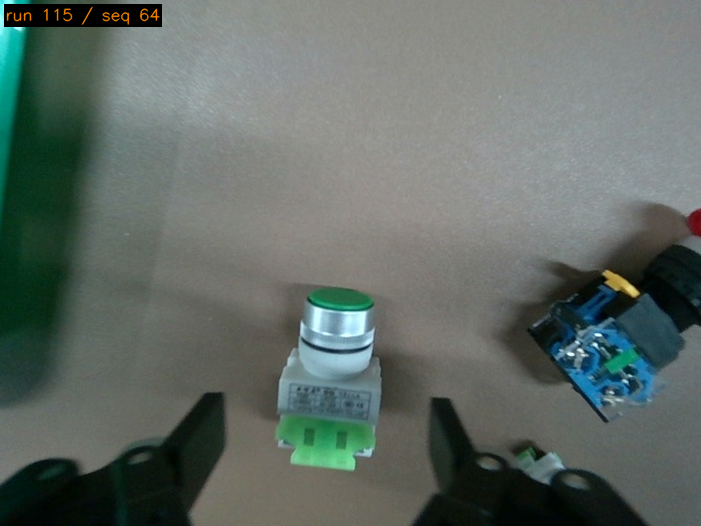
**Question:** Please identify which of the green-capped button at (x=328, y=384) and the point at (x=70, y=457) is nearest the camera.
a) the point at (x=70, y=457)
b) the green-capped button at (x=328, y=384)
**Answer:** b

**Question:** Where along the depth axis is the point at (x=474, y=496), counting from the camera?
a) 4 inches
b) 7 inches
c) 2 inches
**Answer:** a

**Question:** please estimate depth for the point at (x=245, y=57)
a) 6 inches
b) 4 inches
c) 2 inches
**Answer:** a

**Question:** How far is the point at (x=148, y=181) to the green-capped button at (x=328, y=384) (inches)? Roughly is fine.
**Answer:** 4 inches

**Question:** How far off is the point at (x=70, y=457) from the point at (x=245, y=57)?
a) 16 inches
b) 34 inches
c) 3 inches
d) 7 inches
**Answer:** d

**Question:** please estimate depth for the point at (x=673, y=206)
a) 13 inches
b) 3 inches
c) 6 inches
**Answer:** c

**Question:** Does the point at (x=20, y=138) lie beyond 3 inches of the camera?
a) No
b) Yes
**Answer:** b

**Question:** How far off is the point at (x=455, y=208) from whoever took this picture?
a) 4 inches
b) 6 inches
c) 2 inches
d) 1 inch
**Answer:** b

